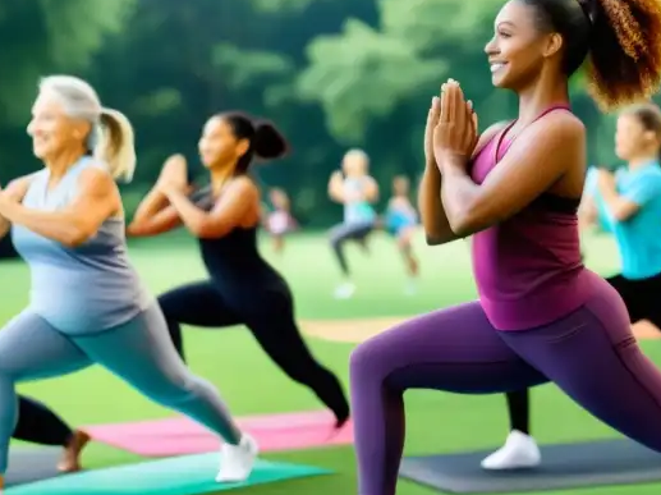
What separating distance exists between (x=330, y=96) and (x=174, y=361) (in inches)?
1415

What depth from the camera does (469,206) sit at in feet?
15.6

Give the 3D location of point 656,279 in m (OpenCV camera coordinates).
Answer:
(1.50, 0.15, 7.80)

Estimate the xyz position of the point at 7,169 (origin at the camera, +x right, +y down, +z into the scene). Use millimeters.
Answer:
(-6857, -1663, 36619)

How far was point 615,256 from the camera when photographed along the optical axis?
25.9 metres

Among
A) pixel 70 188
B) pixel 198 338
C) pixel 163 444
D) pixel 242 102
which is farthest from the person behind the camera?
pixel 242 102

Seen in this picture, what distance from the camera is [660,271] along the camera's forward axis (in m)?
7.81

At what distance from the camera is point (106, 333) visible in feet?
21.4

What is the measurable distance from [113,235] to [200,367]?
19.2 ft

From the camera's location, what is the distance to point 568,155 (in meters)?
4.87

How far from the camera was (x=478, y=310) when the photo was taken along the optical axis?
201 inches

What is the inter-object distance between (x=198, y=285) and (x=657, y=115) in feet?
7.72

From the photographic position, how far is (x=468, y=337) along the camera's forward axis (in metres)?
5.07

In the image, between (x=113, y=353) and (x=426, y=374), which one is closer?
(x=426, y=374)

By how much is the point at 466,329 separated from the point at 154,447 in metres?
3.66

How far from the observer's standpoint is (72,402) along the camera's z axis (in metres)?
10.6

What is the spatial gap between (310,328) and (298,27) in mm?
32451

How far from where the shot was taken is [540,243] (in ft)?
16.2

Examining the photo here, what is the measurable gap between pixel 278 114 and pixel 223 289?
37.7 meters

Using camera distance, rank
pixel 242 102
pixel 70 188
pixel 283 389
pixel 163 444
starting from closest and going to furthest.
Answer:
pixel 70 188
pixel 163 444
pixel 283 389
pixel 242 102

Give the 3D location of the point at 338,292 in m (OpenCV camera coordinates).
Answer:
(0.09, 0.52, 19.82)

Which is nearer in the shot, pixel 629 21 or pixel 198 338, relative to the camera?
pixel 629 21
